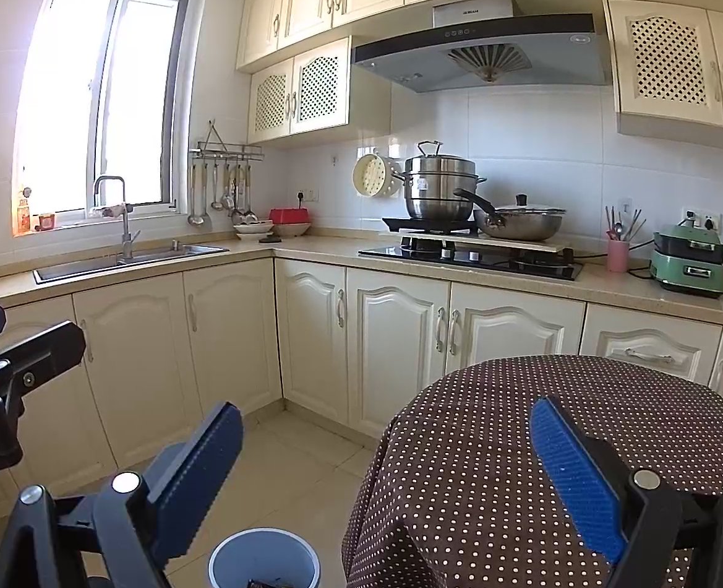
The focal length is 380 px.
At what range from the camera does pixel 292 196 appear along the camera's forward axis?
2.246 m

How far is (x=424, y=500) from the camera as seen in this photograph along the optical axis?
1.041ft

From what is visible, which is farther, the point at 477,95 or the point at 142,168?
the point at 142,168

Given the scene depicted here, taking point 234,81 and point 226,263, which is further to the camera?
point 234,81

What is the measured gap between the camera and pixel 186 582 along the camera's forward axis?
756 millimetres

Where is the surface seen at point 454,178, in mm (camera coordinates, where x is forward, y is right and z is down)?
(1305, 330, -417)

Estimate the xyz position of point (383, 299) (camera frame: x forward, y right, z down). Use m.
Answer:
(1.262, 0.071, 0.019)

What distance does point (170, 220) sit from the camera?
1691 mm

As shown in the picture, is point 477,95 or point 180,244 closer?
point 477,95

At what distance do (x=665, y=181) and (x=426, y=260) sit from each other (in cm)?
97.4

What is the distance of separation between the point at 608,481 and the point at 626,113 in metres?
1.257

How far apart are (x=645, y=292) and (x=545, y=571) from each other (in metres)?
0.883

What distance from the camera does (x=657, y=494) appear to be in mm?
61

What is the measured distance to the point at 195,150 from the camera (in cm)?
171.9

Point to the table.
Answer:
(569, 405)

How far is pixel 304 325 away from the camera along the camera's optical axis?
1534mm

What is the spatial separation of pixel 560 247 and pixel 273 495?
1.241 meters

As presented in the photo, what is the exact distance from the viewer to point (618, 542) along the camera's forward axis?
0.058 m
